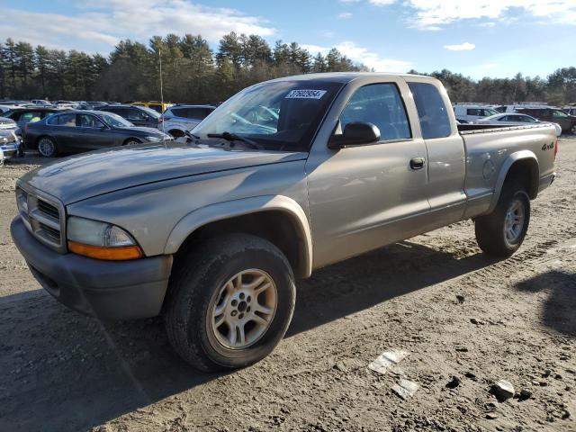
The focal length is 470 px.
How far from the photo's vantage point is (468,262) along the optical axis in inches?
204

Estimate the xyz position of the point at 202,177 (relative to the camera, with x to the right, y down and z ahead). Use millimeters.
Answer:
(-506, -225, 2738)

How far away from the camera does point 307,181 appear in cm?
313

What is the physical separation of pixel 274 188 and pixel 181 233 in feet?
2.33

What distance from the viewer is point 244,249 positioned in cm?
280

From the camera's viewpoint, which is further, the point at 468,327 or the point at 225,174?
the point at 468,327

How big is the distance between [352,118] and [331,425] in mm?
2206

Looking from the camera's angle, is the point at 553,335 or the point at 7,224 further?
the point at 7,224

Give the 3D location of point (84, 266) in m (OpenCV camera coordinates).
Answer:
(-1.08, 0.27, 2.46)

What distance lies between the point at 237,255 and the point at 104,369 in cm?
116

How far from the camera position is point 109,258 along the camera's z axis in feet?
8.07

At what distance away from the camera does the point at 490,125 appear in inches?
227

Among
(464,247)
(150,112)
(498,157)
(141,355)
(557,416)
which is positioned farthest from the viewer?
(150,112)

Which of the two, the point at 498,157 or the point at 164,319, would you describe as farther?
the point at 498,157

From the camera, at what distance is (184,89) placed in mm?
68562

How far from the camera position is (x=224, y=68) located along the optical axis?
236 ft

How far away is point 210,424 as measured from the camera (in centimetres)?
248

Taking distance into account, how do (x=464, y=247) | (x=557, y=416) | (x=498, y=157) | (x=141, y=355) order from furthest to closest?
(x=464, y=247), (x=498, y=157), (x=141, y=355), (x=557, y=416)

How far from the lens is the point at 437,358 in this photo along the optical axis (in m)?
3.15

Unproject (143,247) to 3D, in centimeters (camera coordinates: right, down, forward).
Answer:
(-77, 17, 248)

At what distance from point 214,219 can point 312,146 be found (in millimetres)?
988

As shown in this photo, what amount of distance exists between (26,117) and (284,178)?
1828 cm

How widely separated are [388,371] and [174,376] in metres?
1.36
